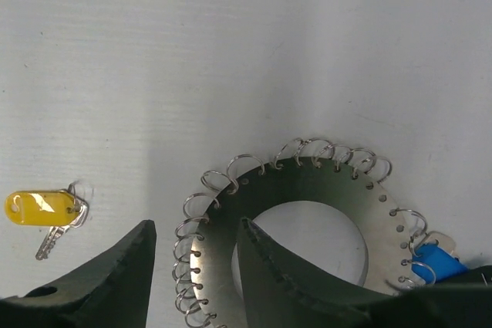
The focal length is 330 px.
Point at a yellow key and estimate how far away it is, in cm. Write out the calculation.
Pixel: (37, 207)
Endpoints: (41, 191), (41, 225)
Size in the image = 225 − 191 = 34 px
Physical size ≈ 2.3 cm
Distance from the camera = focal length × physical size ÷ size in the image = 330 × 2.3 ÷ 34 = 22.3 cm
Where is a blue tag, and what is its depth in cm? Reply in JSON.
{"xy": [443, 264], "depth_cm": 20.9}
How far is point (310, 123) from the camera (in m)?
0.20
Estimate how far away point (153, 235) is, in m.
0.14
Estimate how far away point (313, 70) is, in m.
0.19
